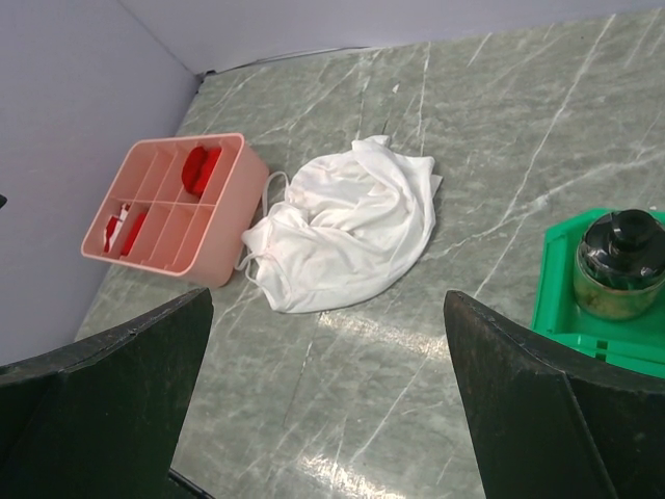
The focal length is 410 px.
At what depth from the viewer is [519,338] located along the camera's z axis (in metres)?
0.095

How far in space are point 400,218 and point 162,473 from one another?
430mm

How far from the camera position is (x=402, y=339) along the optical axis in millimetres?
464

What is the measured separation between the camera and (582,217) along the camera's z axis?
35.9 centimetres

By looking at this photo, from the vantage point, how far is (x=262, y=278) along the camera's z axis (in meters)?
0.580

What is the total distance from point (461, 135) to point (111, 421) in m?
0.529

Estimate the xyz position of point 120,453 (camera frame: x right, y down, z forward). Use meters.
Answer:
(-0.049, 0.046, 0.090)

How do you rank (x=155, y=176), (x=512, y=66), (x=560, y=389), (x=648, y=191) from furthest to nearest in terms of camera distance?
1. (x=155, y=176)
2. (x=512, y=66)
3. (x=648, y=191)
4. (x=560, y=389)

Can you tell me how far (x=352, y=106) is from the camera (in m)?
0.654

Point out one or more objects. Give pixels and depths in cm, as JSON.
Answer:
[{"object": "pink tray", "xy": [223, 251], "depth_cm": 60.0}, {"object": "table", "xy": [436, 355], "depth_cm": 43.9}, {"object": "crumpled white cloth", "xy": [348, 222], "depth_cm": 53.4}]

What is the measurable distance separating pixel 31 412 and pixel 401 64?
67.1cm

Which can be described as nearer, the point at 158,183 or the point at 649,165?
the point at 649,165

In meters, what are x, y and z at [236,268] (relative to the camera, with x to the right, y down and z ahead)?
(-0.158, 0.032, 0.621)

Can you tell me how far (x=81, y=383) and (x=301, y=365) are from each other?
450mm

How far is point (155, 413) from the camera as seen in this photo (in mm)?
106

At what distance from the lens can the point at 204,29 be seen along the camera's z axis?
31.81 inches

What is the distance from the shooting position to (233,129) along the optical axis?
786 mm
